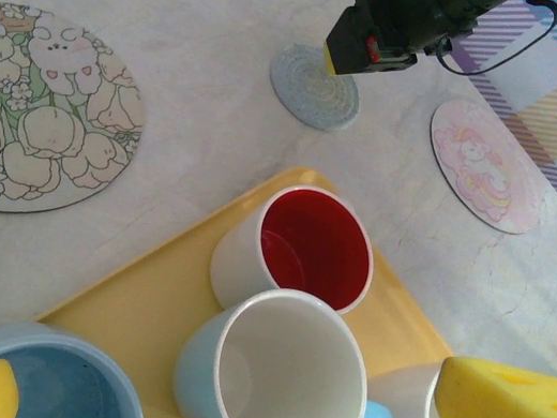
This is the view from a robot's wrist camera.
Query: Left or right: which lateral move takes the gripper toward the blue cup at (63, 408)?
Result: left
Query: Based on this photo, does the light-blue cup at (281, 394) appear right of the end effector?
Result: Yep
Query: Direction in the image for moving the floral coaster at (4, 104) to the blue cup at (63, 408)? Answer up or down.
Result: down
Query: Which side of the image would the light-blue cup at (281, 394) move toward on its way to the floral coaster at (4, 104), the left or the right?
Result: left
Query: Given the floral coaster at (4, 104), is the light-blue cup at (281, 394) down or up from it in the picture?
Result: down
